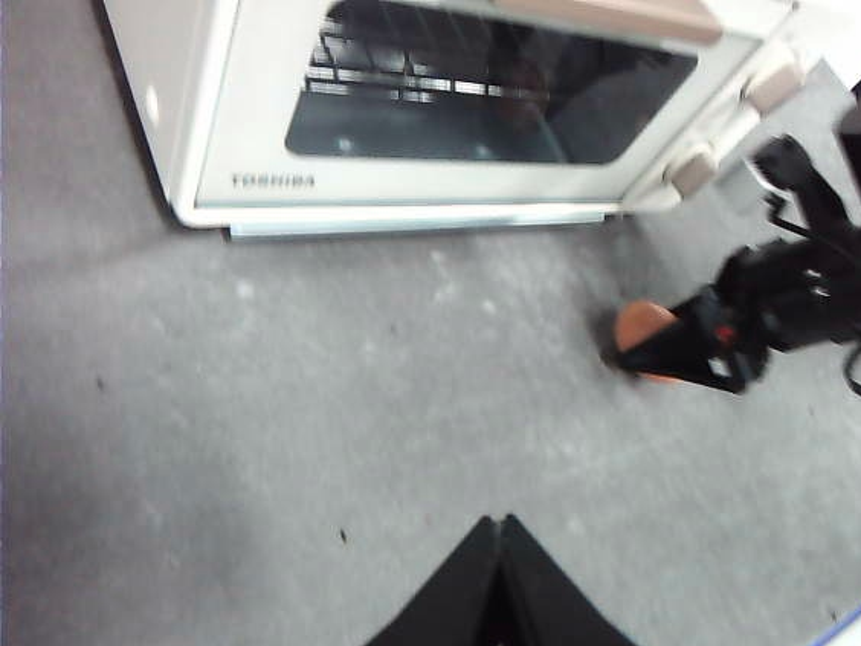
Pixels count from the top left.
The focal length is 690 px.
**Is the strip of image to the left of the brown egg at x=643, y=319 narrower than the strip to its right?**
No.

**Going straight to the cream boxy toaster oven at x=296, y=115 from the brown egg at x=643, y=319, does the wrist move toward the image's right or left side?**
Left.

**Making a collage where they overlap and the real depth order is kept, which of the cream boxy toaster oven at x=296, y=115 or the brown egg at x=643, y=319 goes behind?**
The brown egg.

